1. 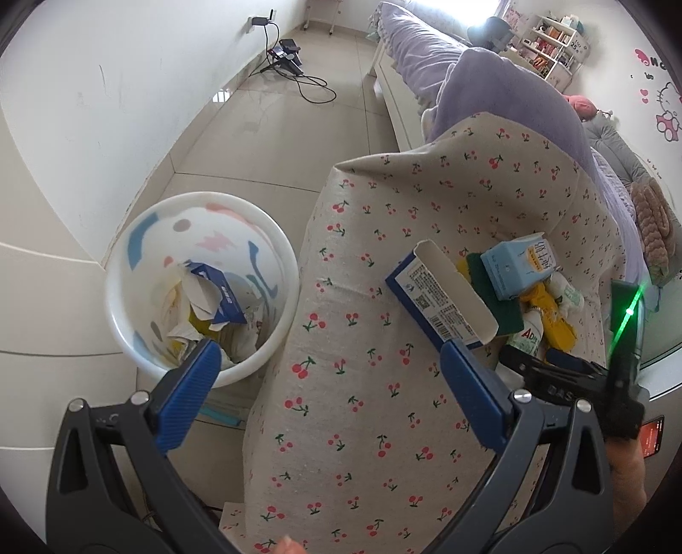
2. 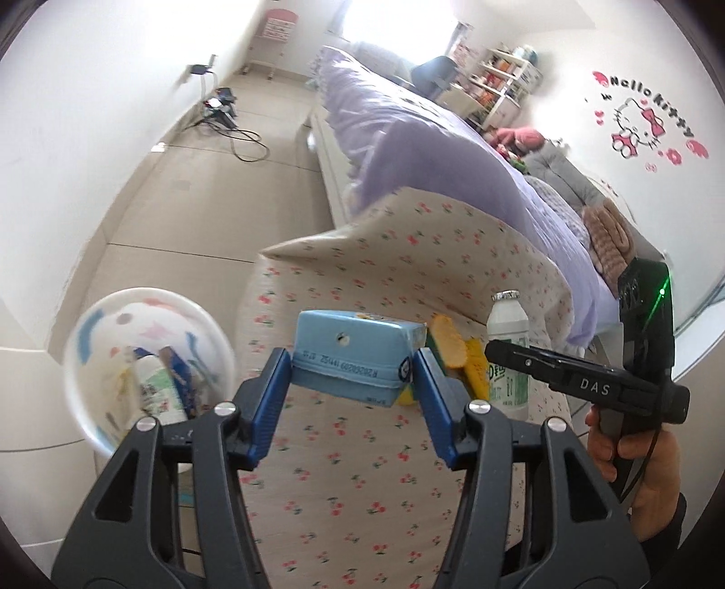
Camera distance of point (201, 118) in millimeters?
1038
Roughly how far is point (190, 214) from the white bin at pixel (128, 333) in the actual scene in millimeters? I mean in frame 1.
139
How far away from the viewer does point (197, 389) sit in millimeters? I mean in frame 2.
328
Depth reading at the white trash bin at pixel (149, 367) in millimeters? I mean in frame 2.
252
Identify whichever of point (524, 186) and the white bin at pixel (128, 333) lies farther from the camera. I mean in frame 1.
point (524, 186)
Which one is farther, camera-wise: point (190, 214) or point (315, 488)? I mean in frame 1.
point (190, 214)
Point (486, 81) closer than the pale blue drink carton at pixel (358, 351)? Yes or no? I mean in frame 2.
no
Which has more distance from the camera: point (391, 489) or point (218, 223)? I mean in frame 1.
point (218, 223)
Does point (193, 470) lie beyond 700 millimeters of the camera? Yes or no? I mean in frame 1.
no
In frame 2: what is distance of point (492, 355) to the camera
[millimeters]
188
